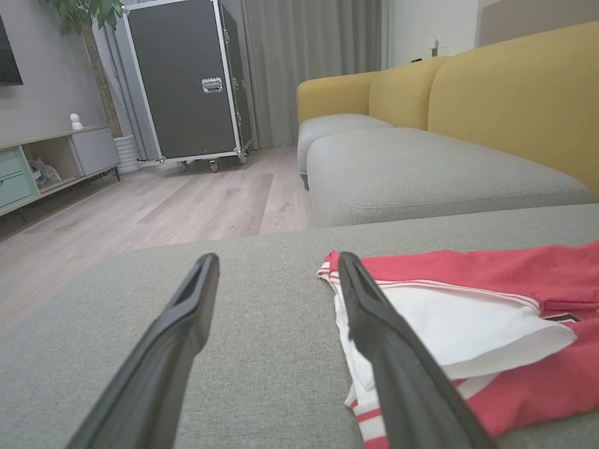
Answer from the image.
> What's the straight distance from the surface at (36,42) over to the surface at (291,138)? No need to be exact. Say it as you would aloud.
eight feet
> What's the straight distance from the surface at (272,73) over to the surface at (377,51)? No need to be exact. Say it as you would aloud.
four feet
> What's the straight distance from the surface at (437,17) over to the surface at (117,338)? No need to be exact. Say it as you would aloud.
eight feet
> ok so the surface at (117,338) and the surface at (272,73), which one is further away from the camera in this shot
the surface at (272,73)
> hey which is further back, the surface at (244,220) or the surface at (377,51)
the surface at (377,51)
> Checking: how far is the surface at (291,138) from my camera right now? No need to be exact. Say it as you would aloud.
twelve feet
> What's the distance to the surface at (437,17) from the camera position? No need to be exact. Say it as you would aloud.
seven feet
